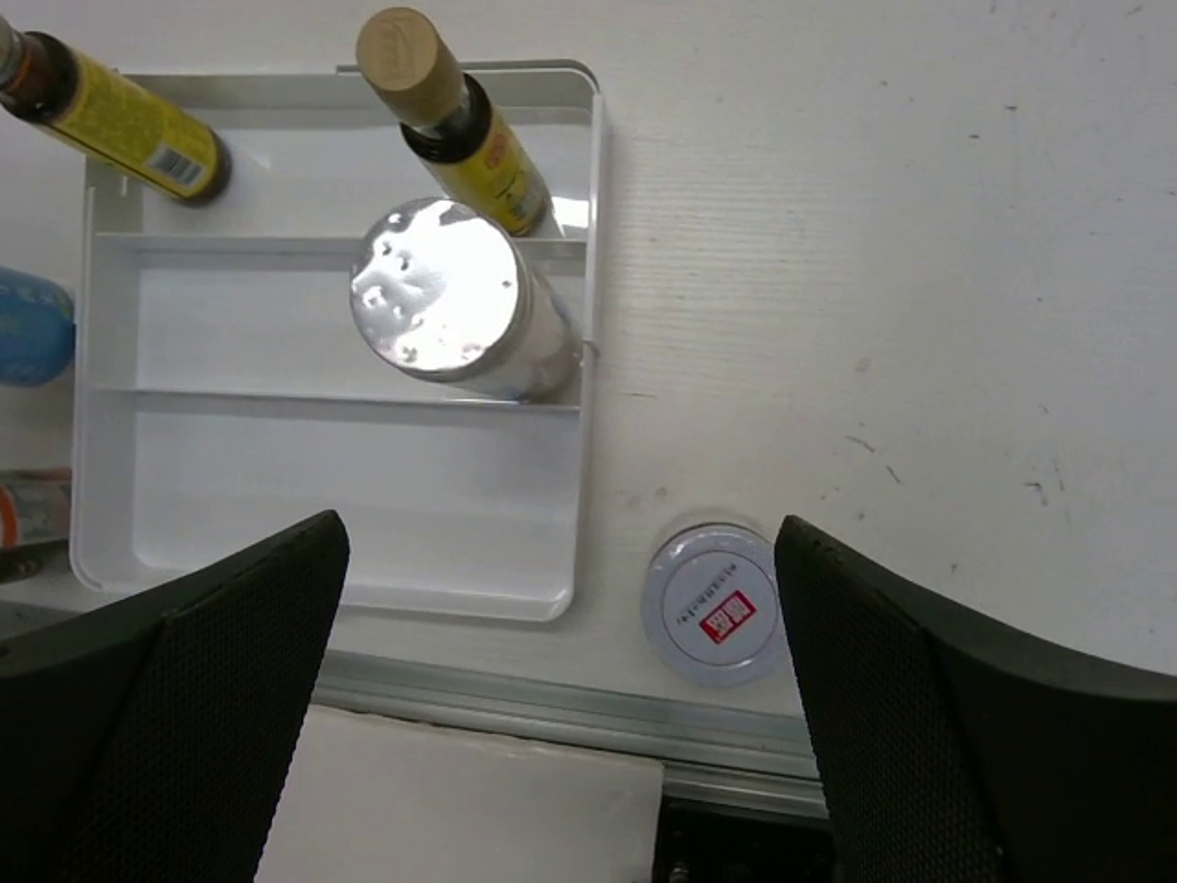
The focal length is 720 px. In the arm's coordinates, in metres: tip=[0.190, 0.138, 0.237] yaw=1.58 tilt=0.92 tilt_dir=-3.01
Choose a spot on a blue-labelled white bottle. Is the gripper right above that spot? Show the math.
Blue-labelled white bottle: pixel (34, 304)
Going straight down, the gripper lands at: (644, 493)
Error right in the image ~ -0.296 m
Error up in the image ~ 0.092 m
Image right, in the arm's axes = (cos(yaw), sin(yaw)) = (cos(1.58), sin(1.58)) = (-0.009, 1.000)
Image up, in the arm's axes = (-sin(yaw), cos(yaw)) = (-1.000, -0.009)
Move = error right * image right + error up * image up = -0.296 * (-0.009, 1.000) + 0.092 * (-1.000, -0.009) = (-0.089, -0.297) m
Goal = tip + move = (0.190, 0.138) + (-0.089, -0.297) = (0.101, -0.159) m
Distance to move = sqrt((-0.089)**2 + (-0.297)**2) = 0.310 m
Lined up (within 0.02 m)? 0.310 >= 0.02, so no
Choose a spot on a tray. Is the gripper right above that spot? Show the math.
Tray: pixel (239, 412)
Going straight down, the gripper lands at: (644, 493)
Error right in the image ~ -0.225 m
Error up in the image ~ 0.042 m
Image right, in the arm's axes = (cos(yaw), sin(yaw)) = (cos(1.58), sin(1.58)) = (-0.009, 1.000)
Image up, in the arm's axes = (-sin(yaw), cos(yaw)) = (-1.000, -0.009)
Move = error right * image right + error up * image up = -0.225 * (-0.009, 1.000) + 0.042 * (-1.000, -0.009) = (-0.040, -0.225) m
Goal = tip + move = (0.190, 0.138) + (-0.040, -0.225) = (0.150, -0.087) m
Distance to move = sqrt((-0.040)**2 + (-0.225)**2) = 0.229 m
Lined up (within 0.02 m)? 0.229 >= 0.02, so no
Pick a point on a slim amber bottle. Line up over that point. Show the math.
Slim amber bottle: pixel (59, 91)
Going straight down, the gripper lands at: (644, 493)
Error right in the image ~ -0.230 m
Error up in the image ~ 0.166 m
Image right, in the arm's axes = (cos(yaw), sin(yaw)) = (cos(1.58), sin(1.58)) = (-0.009, 1.000)
Image up, in the arm's axes = (-sin(yaw), cos(yaw)) = (-1.000, -0.009)
Move = error right * image right + error up * image up = -0.230 * (-0.009, 1.000) + 0.166 * (-1.000, -0.009) = (-0.164, -0.231) m
Goal = tip + move = (0.190, 0.138) + (-0.164, -0.231) = (0.026, -0.093) m
Distance to move = sqrt((-0.164)**2 + (-0.231)**2) = 0.283 m
Lined up before moving (within 0.02 m)? 0.283 >= 0.02, so no
